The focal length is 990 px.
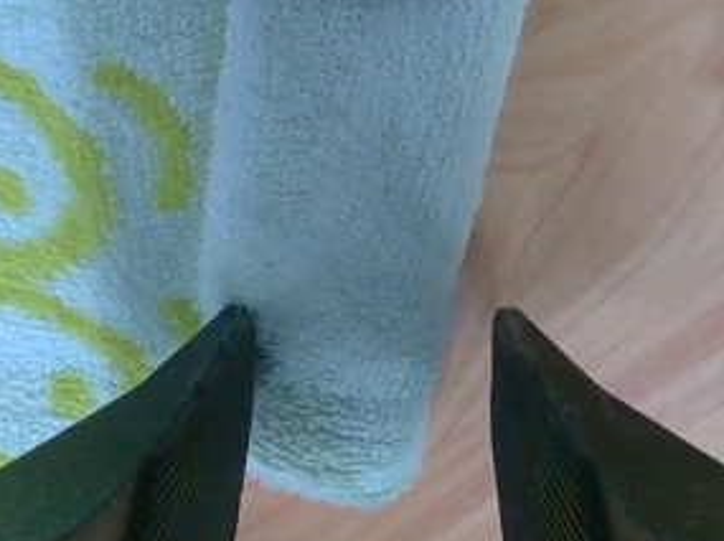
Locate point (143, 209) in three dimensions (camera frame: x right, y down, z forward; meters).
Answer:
(-0.028, -0.008, 0.129)

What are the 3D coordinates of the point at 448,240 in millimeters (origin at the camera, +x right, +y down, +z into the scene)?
(12, -4, 133)

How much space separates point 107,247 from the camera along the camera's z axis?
0.133 m

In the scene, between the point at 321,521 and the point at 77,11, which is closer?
the point at 77,11

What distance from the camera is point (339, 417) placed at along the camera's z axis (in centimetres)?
15.0

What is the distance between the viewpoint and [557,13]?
0.122 metres

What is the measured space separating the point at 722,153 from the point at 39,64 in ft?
0.293

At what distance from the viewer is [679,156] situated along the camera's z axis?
0.134 meters

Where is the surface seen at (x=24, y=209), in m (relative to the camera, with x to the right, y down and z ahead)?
(-0.044, -0.008, 0.130)

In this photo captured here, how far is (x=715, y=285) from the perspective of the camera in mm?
147

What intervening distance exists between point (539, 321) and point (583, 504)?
2.79 inches

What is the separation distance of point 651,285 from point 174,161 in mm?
73

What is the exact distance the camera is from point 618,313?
0.152 m

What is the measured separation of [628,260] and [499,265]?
1.9cm

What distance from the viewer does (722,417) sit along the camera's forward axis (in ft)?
0.540

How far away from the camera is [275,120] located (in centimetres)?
11.9

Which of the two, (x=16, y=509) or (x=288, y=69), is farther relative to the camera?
(x=288, y=69)

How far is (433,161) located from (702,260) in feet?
0.157

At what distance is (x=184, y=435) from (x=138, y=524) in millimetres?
20

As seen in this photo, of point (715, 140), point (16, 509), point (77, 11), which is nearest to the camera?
point (16, 509)

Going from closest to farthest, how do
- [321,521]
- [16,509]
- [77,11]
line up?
[16,509], [77,11], [321,521]

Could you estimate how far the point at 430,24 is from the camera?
0.362 feet

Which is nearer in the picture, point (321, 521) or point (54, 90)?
point (54, 90)
